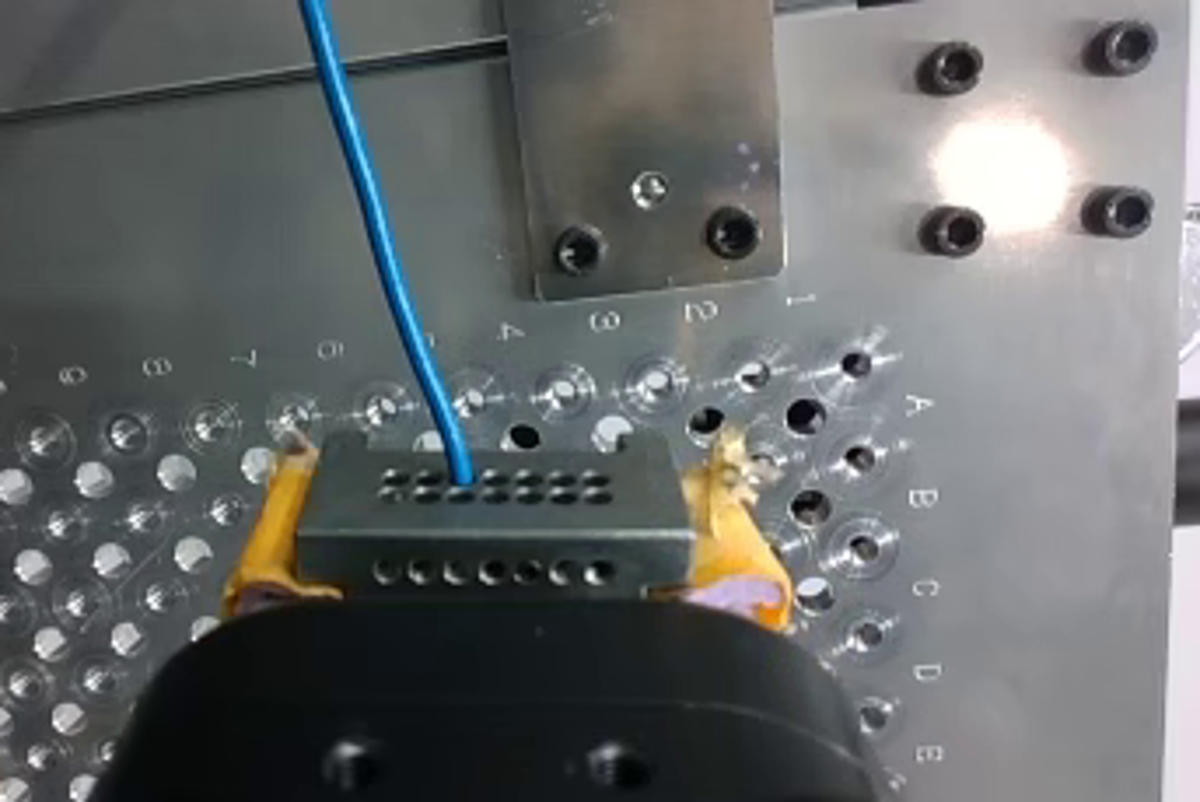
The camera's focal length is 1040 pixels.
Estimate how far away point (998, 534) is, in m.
0.226
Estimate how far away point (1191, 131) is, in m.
0.235
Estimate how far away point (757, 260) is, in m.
0.213
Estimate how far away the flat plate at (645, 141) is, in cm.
20.8
